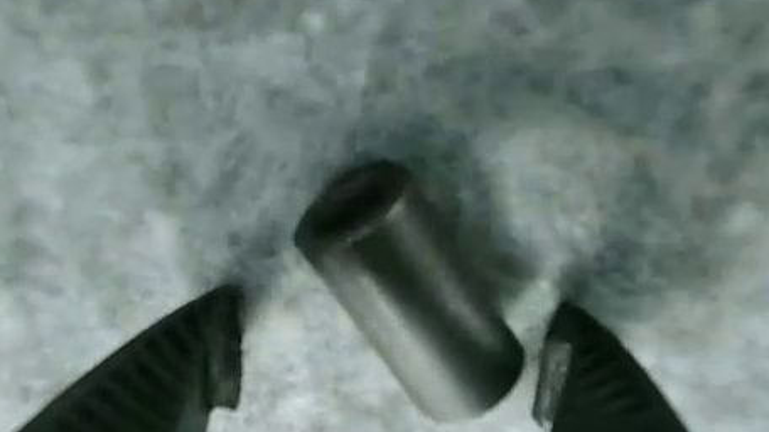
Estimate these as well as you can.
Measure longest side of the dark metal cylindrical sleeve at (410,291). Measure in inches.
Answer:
1.5 in.
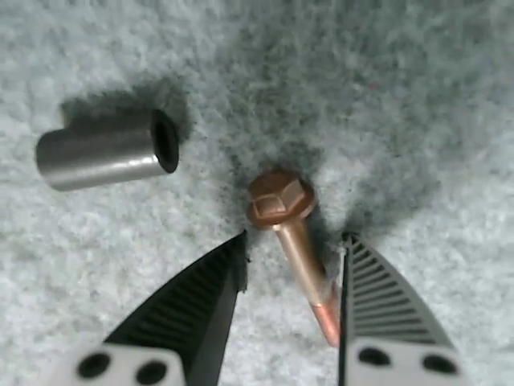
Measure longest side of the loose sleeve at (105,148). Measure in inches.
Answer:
1.7 in.
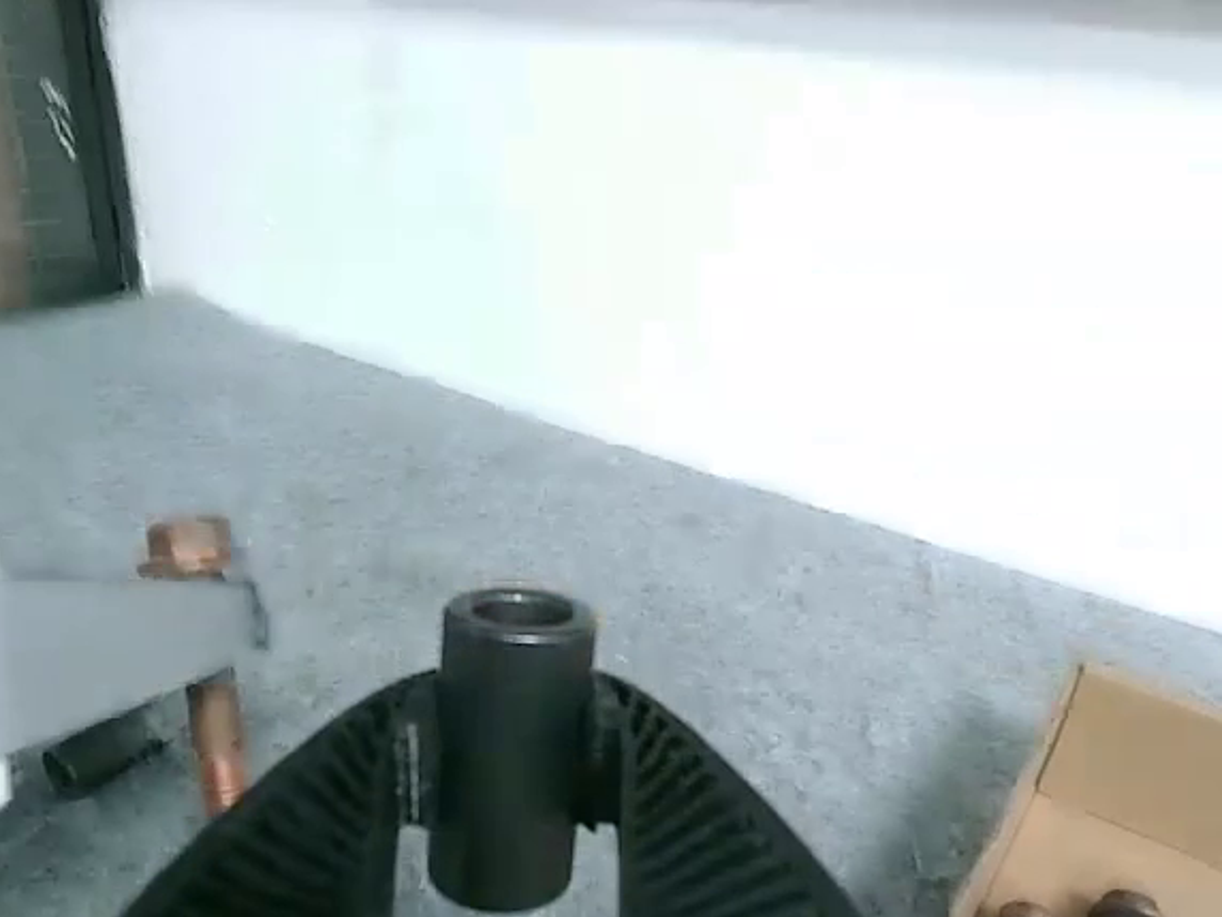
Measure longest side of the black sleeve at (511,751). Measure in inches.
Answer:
1.6 in.
